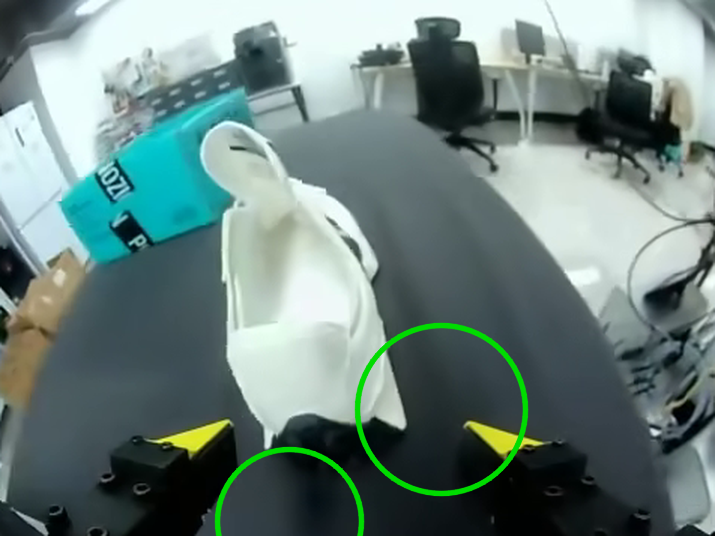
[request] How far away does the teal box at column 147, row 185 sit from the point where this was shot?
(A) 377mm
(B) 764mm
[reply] A
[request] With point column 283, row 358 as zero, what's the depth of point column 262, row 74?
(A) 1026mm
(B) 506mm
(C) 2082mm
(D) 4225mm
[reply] C
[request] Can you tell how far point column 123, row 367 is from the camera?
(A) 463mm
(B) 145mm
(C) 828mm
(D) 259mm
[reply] D
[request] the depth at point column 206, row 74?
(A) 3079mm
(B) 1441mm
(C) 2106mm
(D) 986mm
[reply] C
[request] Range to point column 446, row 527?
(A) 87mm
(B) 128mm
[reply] B
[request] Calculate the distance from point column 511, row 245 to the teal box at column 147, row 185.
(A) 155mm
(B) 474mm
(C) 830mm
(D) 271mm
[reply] B
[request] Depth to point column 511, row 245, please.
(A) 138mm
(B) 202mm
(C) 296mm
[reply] C
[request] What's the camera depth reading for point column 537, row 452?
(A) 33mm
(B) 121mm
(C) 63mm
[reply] C
